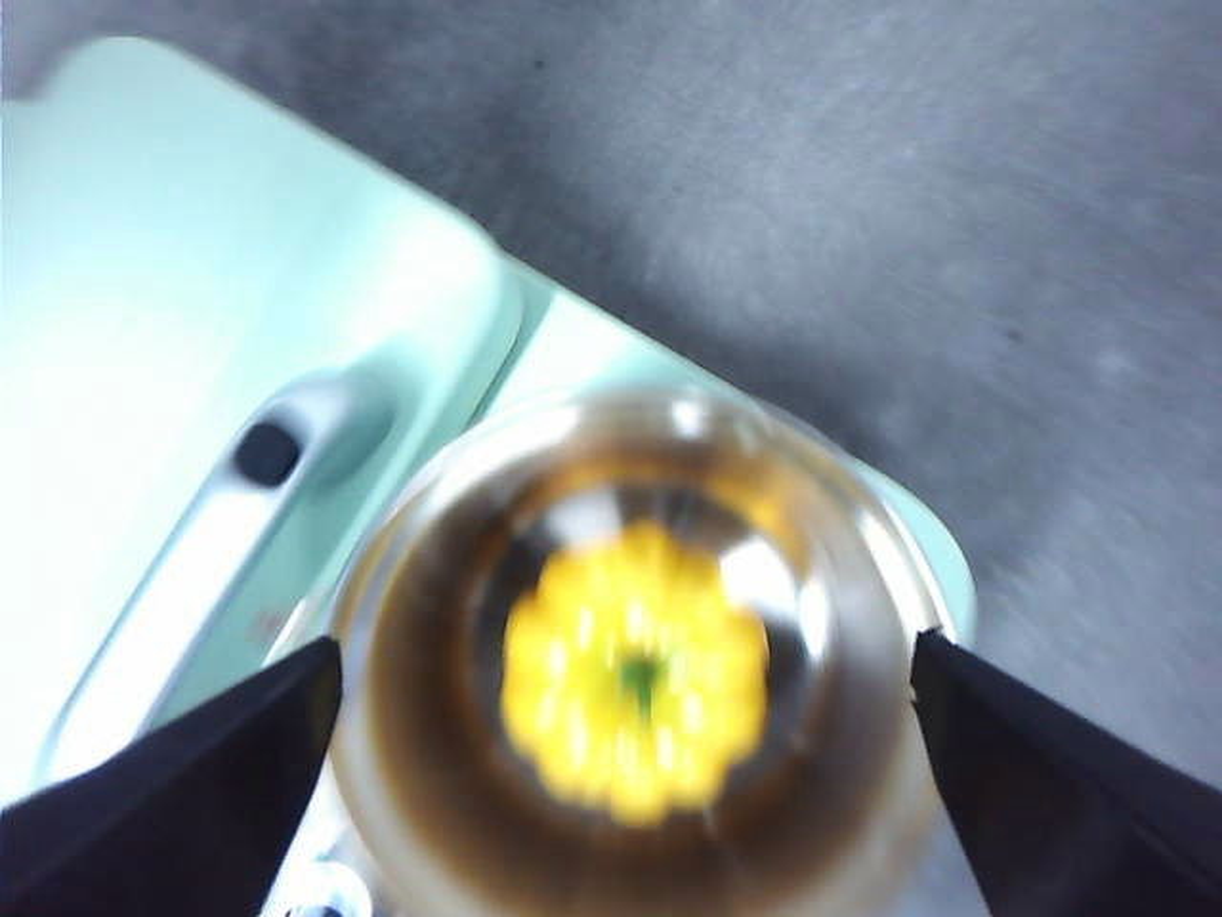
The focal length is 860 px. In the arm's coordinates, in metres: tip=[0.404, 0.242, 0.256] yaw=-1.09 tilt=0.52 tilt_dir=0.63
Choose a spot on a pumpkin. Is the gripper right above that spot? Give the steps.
Pumpkin: at (634, 673)
Spot straight below the gripper: (660, 623)
Error right in the picture ~ -0.007 m
Error up in the picture ~ -0.013 m
Picture right, in the arm's axes = (cos(yaw), sin(yaw)) = (cos(-1.09), sin(-1.09)) = (0.462, -0.887)
Picture up, in the arm's axes = (-sin(yaw), cos(yaw)) = (0.887, 0.462)
Move = error right * picture right + error up * picture up = -0.007 * (0.462, -0.887) + (-0.013) * (0.887, 0.462) = (-0.015, 0.000) m
New position = tip + move = (0.404, 0.242) + (-0.015, 0.000) = (0.389, 0.242) m
Length of the move = sqrt((-0.015)**2 + 0.000**2) = 0.015 m
Lined up (within 0.02 m)? 0.015 < 0.02, so yes
